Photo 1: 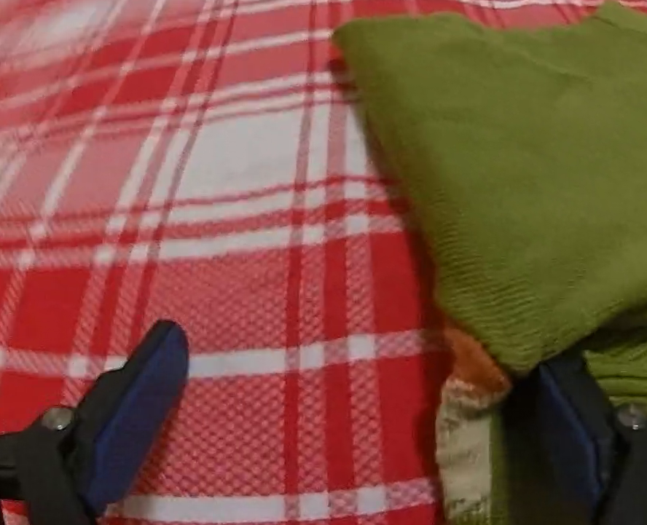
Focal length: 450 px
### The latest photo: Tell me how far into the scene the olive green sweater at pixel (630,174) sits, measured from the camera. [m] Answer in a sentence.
It's roughly 0.124 m from the lens.

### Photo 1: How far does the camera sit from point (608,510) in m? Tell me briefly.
Roughly 0.051 m from the viewpoint.

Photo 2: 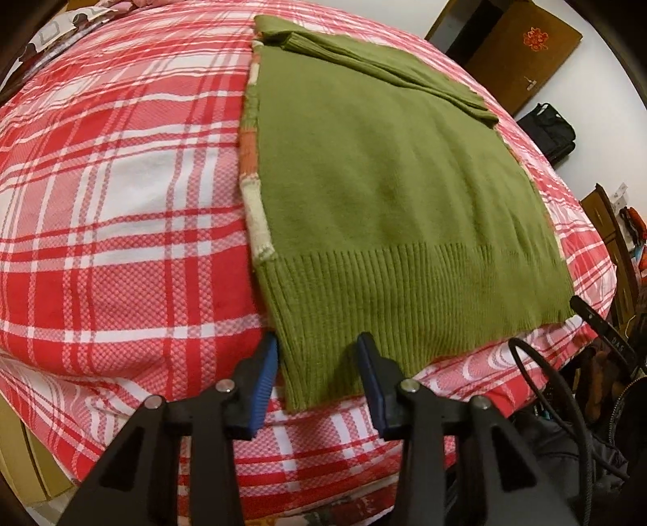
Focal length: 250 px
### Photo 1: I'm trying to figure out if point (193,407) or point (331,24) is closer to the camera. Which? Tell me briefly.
Point (193,407), it seems.

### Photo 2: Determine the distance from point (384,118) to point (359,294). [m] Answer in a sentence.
It comes to 0.151 m.

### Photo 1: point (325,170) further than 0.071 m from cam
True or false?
true

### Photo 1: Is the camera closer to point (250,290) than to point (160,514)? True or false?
false

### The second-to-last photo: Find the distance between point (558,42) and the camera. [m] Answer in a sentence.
The camera is 0.189 m from point (558,42).

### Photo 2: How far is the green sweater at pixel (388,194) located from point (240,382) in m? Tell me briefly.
Close to 0.124 m.

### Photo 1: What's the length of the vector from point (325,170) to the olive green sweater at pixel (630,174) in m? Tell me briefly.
Straight line: 0.109 m.

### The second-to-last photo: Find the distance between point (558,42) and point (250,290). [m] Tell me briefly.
Roughly 0.197 m.

